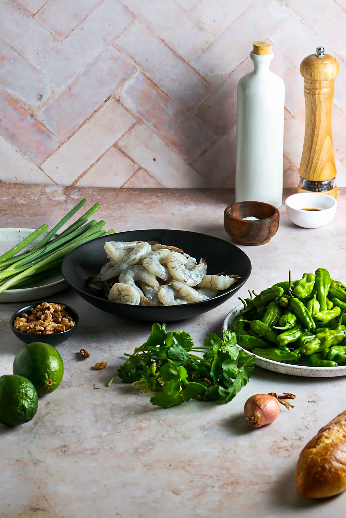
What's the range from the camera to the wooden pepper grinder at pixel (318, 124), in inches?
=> 62 in
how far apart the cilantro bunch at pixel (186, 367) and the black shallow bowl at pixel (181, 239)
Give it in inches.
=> 12 in
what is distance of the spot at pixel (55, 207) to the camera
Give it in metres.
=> 1.68 m
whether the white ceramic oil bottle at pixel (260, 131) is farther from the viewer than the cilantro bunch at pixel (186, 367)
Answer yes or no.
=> yes
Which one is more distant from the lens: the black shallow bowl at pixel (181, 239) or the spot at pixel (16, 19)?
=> the spot at pixel (16, 19)
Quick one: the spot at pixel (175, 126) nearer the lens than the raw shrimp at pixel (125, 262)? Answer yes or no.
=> no
